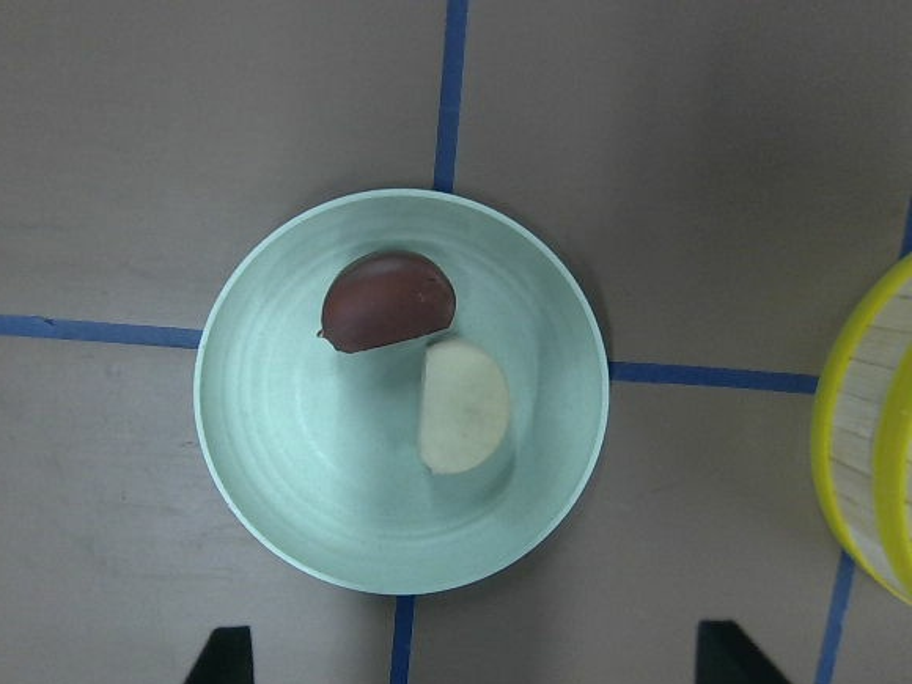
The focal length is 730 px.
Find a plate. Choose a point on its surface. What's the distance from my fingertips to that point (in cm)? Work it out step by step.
Where the fingertips would meet: pixel (469, 641), depth ≈ 16.0 cm
Plate: pixel (305, 425), depth ≈ 37.4 cm
Ahead = object depth - fingertip depth = 37.4 - 16.0 = 21.4 cm
Right of the fingertips ≈ -6.8 cm
Down from the fingertips ≈ -3.3 cm
Total distance = √(ahead² + right² + down²) = √(21.4² + (-6.8)² + (-3.3)²) = 22.7 cm
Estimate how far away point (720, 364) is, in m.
0.377
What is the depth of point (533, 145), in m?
0.354
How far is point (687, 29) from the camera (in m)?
0.347
